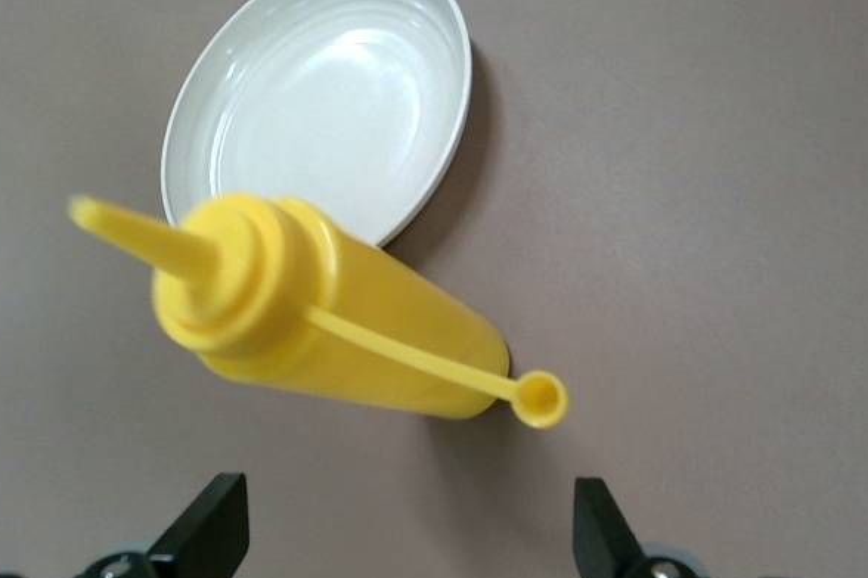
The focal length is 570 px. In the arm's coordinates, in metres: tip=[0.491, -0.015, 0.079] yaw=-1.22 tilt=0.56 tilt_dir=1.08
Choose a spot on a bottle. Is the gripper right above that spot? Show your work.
Bottle: at (288, 304)
Spot straight below the gripper: (507, 478)
Gap right in the picture ≈ -0.002 m
Gap up in the picture ≈ 0.042 m
Picture right, in the arm's axes = (cos(yaw), sin(yaw)) = (cos(-1.22), sin(-1.22)) = (0.344, -0.939)
Picture up, in the arm's axes = (-sin(yaw), cos(yaw)) = (0.939, 0.344)
Move = gap right · picture right + gap up · picture up = -0.002 · (0.344, -0.939) + 0.042 · (0.939, 0.344) = (0.039, 0.016) m
Goal = tip + move = (0.491, -0.015) + (0.039, 0.016) = (0.530, 0.001) m
Distance to move = √(0.039² + 0.016²) = 0.042 m
Lined up (within 0.02 m)? 0.042 ≥ 0.02, so no
